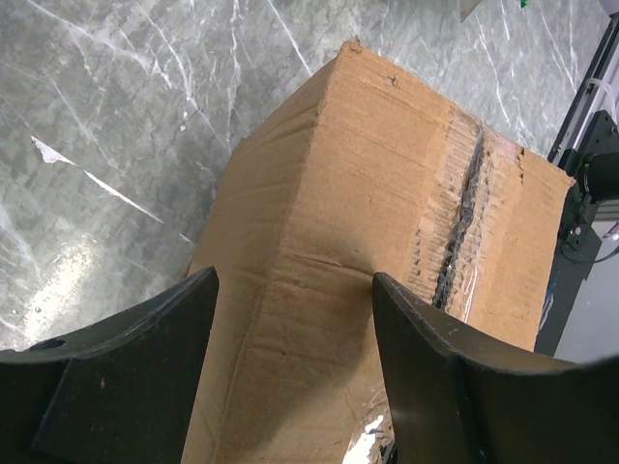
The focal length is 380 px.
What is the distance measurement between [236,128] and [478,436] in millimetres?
290

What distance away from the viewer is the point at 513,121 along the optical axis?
0.46 meters

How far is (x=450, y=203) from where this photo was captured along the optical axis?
0.551 ft

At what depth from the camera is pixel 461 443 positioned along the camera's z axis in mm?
66

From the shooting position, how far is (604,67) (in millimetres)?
538

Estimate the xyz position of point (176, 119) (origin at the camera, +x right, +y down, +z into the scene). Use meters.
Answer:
(-0.101, -0.089, 0.290)

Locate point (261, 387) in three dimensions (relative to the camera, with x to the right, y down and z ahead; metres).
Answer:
(-0.017, 0.054, 0.134)

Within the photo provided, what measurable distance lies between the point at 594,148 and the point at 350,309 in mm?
545

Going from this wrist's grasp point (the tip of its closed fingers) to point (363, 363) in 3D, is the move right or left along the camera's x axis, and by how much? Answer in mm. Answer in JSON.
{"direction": "right", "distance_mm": 28}

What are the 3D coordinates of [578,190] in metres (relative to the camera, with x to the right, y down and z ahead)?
(0.360, -0.058, 0.497)

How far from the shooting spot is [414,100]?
0.16m

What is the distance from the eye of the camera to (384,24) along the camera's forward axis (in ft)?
1.22

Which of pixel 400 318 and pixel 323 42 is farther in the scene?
pixel 323 42

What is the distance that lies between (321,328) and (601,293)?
0.57 meters

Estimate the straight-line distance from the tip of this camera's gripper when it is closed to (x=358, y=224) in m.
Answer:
0.03

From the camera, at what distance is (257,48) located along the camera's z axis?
31.7 cm

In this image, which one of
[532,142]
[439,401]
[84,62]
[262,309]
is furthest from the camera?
[532,142]

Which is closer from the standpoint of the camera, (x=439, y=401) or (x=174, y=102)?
(x=439, y=401)

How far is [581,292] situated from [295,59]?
0.48 m

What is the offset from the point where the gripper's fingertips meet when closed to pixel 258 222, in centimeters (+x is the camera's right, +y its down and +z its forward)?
(-1.5, -2.3, 1.2)

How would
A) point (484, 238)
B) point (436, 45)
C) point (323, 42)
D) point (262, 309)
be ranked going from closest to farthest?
point (262, 309) → point (484, 238) → point (323, 42) → point (436, 45)

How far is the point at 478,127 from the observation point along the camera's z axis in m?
0.17

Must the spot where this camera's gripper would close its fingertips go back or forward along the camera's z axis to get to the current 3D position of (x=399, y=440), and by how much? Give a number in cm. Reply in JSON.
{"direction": "back", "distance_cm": 4.5}

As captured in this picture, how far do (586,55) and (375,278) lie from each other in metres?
0.59

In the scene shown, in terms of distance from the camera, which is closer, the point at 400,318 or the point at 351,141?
the point at 400,318

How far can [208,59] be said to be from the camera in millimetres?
300

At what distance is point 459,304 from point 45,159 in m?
0.27
